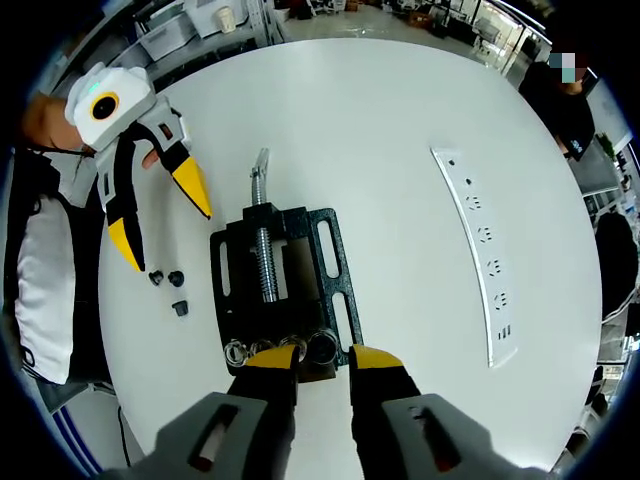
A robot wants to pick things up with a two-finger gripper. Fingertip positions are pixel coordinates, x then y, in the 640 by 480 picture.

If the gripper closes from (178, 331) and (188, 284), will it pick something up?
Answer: Yes

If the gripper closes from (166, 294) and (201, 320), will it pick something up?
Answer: Yes

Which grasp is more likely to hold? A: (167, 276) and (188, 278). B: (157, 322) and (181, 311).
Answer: A

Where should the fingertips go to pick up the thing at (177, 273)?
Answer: [[165, 286], [190, 268]]

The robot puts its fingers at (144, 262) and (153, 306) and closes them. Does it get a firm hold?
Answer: No

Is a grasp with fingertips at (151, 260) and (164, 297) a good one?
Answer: Yes

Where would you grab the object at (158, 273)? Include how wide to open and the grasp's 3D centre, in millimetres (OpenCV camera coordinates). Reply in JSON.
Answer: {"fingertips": [[154, 265], [161, 291]], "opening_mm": 37, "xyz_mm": [-203, 37, 201]}

